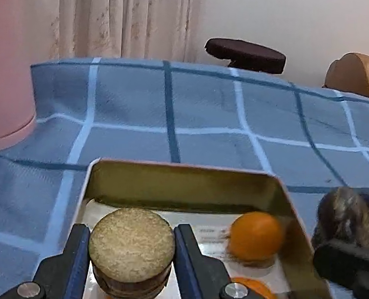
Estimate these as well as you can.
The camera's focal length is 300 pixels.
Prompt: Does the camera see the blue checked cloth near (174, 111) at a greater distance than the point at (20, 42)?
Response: Yes.

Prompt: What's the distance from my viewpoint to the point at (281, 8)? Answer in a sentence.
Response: The picture puts the point at (281, 8) at a depth of 2296 millimeters.

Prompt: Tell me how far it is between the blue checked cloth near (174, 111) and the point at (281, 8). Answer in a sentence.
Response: The vector from the blue checked cloth near (174, 111) to the point at (281, 8) has a length of 2386 millimeters.

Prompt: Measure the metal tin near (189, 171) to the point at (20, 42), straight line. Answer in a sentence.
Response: A straight line from the metal tin near (189, 171) to the point at (20, 42) would be 226 millimeters long.

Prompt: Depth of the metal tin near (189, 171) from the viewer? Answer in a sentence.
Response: The picture puts the metal tin near (189, 171) at a depth of 231 millimeters.

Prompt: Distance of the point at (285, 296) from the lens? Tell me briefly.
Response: The depth at the point at (285, 296) is 186 millimeters.

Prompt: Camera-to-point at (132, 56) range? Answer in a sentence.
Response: Along the camera's viewing axis, the point at (132, 56) is 1721 millimeters out.

